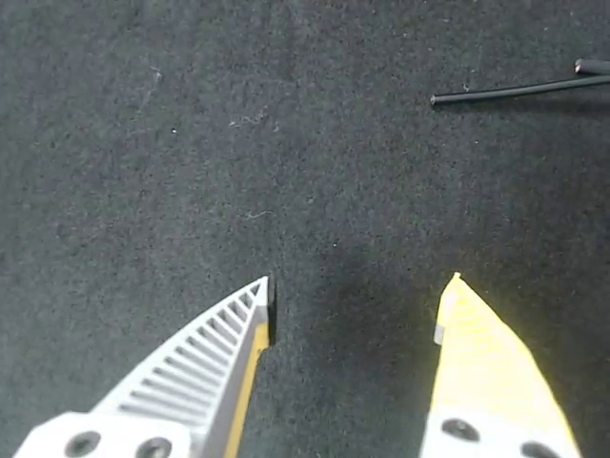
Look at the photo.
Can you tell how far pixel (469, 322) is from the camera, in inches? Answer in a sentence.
Pixel (469, 322) sits 4.2 inches from the camera.
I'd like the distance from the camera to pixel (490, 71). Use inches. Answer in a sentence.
Pixel (490, 71) has a depth from the camera of 6.3 inches.
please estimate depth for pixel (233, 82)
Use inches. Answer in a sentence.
By my estimate, pixel (233, 82) is 6.6 inches from the camera.
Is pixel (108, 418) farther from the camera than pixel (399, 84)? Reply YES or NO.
NO
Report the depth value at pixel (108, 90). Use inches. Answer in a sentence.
From the viewpoint of this photo, pixel (108, 90) is 6.8 inches away.
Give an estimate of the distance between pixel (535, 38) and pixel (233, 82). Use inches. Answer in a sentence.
The distance from pixel (535, 38) to pixel (233, 82) is 4.5 inches.
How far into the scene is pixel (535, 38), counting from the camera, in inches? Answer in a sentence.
The range from the camera to pixel (535, 38) is 6.3 inches.
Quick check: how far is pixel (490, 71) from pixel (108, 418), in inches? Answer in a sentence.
Going straight from pixel (490, 71) to pixel (108, 418) covers 6.4 inches.
